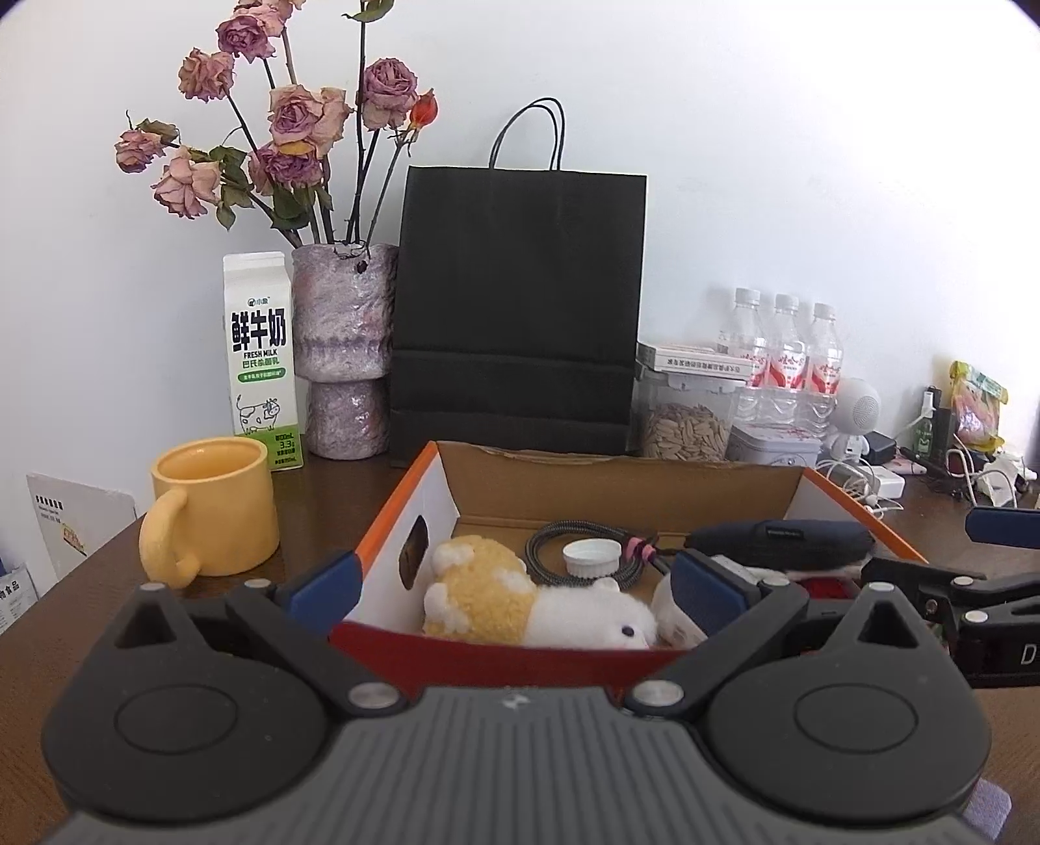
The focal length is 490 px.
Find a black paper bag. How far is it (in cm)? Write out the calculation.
Pixel: (520, 312)
Edges: (394, 312), (638, 326)
Apparent size = sqrt((638 - 394)**2 + (326 - 312)**2) = 244 px
Real size ~ 25.0 cm
Depth = focal length * real size / apparent size = 490 * 25.0 / 244 = 50.2 cm
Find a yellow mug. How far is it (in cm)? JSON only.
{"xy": [212, 507], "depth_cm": 27.3}
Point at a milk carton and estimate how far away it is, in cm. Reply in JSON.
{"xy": [262, 361], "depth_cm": 43.9}
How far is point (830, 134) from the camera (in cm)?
49.6
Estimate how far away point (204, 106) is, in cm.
48.5
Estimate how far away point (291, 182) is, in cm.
38.5
